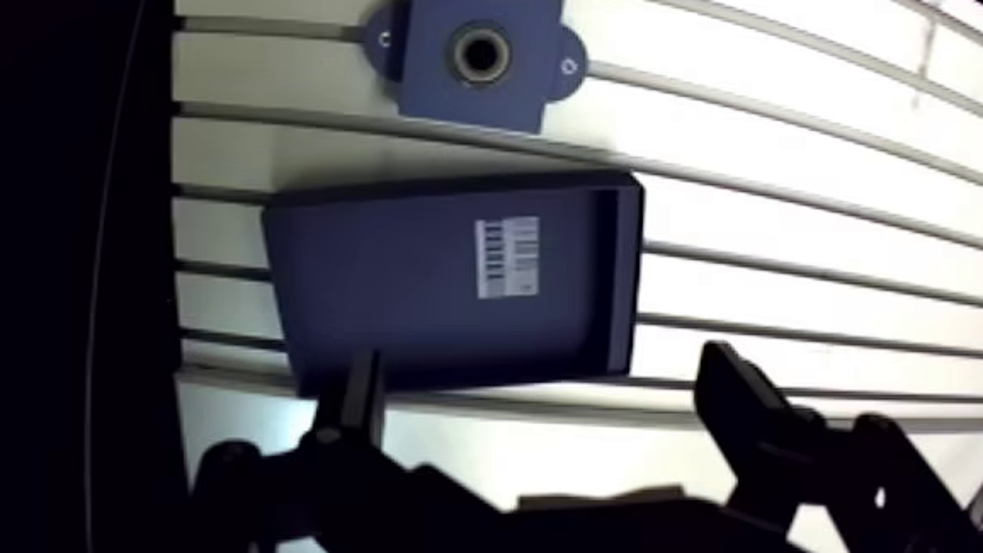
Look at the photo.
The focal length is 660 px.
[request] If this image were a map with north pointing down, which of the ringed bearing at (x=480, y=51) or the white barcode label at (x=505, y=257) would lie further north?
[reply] the white barcode label
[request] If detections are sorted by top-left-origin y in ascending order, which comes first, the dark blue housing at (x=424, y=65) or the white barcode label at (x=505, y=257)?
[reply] the dark blue housing
